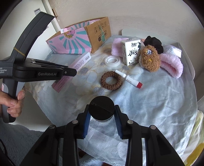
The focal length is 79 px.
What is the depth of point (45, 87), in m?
0.22
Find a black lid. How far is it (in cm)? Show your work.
Pixel: (101, 108)
Edge pixels: (88, 108), (114, 108)
Size in the image = 114 - 88 = 26 px
Physical size ~ 3.4 cm
Depth = focal length * physical size / size in the image = 79 * 3.4 / 26 = 10.3 cm
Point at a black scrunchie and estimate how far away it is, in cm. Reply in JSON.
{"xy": [153, 41], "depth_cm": 15.0}
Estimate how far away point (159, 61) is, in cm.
13.5
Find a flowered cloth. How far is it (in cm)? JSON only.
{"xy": [159, 101], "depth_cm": 11.6}
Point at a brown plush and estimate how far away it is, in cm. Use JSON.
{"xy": [150, 60], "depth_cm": 13.4}
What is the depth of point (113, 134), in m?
0.11
